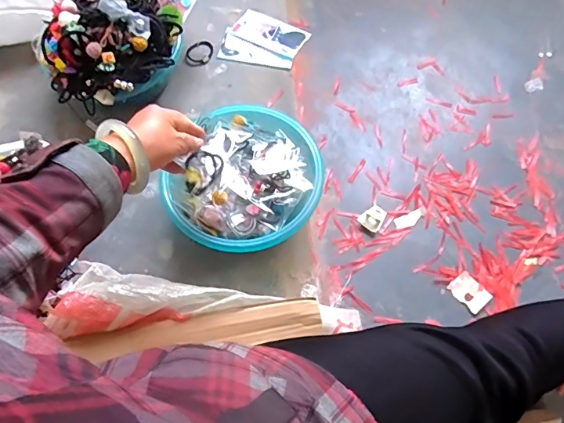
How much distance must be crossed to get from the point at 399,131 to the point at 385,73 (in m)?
0.165

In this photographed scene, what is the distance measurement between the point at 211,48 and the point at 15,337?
672mm

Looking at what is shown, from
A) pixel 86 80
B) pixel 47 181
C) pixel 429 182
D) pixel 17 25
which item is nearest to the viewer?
pixel 47 181

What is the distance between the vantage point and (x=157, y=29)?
65.4 cm

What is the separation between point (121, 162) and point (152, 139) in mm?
43

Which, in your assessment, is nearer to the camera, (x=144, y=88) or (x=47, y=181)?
(x=47, y=181)

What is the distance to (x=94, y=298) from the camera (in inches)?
20.77

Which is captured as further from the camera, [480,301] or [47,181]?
[480,301]

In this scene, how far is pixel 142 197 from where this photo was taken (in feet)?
2.218

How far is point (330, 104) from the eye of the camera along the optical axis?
983 mm

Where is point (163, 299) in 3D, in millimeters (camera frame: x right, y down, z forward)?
(-149, 111, 548)

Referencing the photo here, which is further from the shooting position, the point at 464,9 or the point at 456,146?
the point at 464,9

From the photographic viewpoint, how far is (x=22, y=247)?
0.326 m

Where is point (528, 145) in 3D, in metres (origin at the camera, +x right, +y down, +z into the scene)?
(0.533, -0.143, 0.944)

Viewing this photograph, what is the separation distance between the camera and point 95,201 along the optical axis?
380mm

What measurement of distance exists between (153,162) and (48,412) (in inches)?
11.57

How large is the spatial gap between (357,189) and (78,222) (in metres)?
0.621

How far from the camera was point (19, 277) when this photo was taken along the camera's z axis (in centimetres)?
32.7

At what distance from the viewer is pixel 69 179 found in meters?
0.367

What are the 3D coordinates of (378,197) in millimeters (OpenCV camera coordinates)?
(197, -28, 889)

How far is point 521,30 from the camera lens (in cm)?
107.9

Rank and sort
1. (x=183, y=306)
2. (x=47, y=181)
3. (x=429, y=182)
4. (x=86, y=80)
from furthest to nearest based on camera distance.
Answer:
(x=429, y=182)
(x=86, y=80)
(x=183, y=306)
(x=47, y=181)

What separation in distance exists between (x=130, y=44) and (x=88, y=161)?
329 mm
